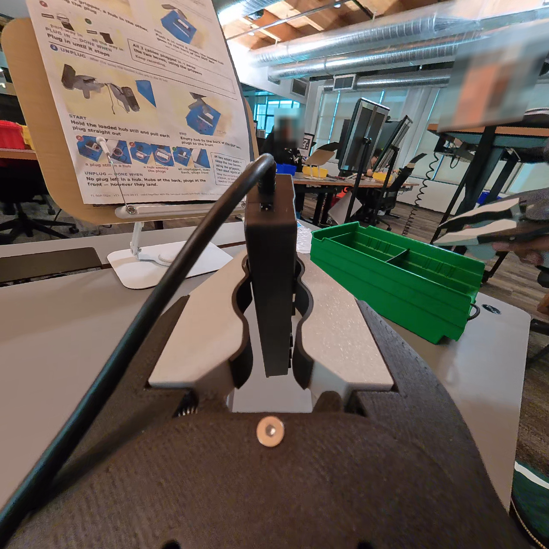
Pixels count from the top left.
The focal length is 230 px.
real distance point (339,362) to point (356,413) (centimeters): 1.3
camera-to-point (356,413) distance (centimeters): 6.3
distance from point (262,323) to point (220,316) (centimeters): 4.6
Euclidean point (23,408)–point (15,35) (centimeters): 39.3
